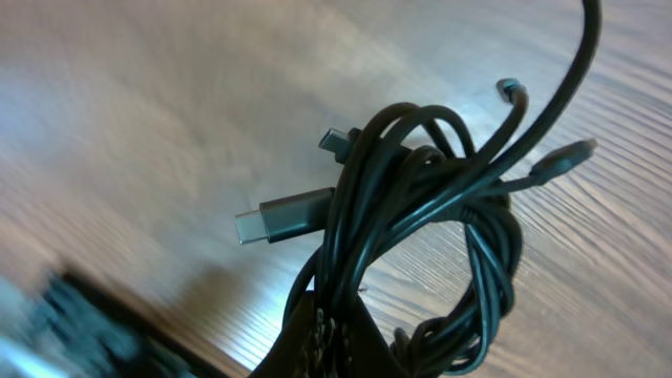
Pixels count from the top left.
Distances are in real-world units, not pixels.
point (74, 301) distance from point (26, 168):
149 millimeters
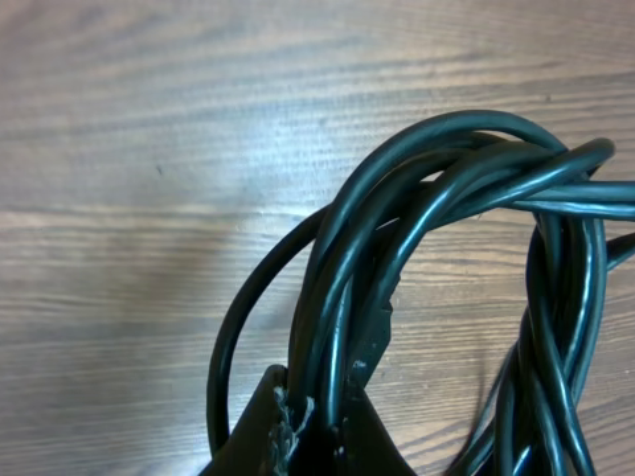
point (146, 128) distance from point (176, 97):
28 millimeters
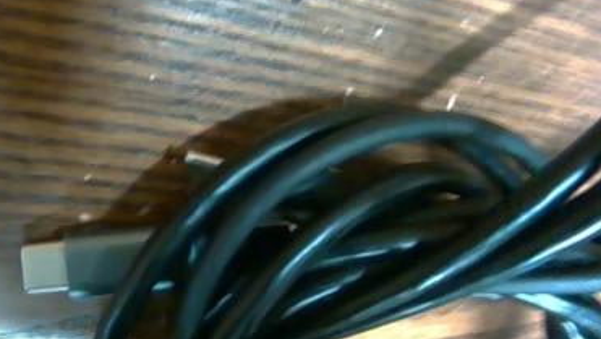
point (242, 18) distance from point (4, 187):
44 millimeters
